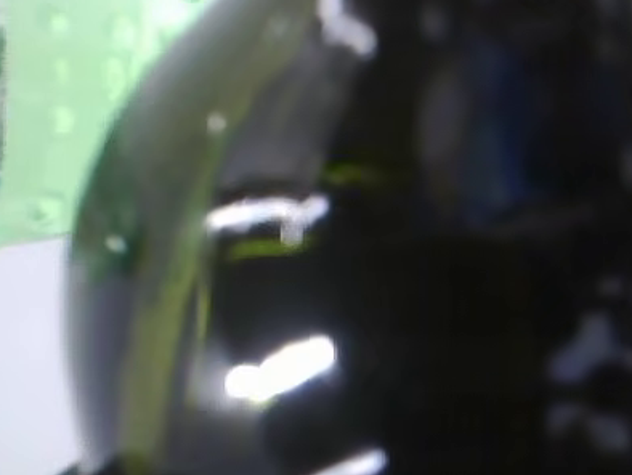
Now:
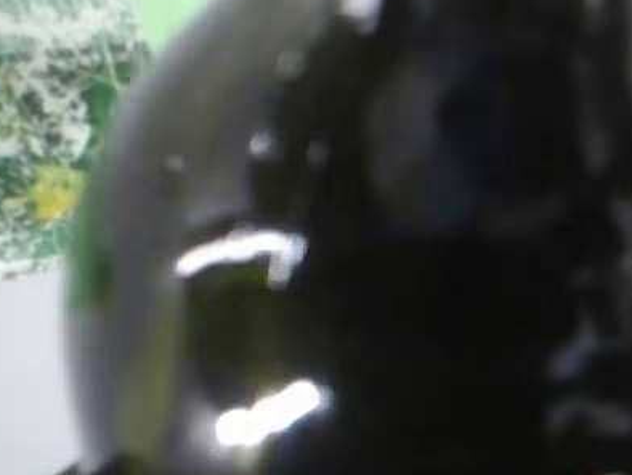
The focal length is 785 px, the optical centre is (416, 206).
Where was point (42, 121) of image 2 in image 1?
out of view
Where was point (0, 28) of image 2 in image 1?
out of view
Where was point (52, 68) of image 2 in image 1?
out of view
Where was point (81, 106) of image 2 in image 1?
out of view
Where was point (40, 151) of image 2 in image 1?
out of view
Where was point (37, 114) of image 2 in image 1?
out of view
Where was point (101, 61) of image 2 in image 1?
out of view
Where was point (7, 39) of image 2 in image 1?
out of view
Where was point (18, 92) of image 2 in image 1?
out of view
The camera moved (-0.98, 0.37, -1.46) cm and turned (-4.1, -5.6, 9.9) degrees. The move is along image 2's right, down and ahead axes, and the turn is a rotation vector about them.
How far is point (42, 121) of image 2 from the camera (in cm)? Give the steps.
Same point in image 1: out of view, so can't triangulate
Estimated depth: about 14.2 cm
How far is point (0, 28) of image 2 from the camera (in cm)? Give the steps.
Same point in image 1: out of view, so can't triangulate
Estimated depth: about 14.3 cm
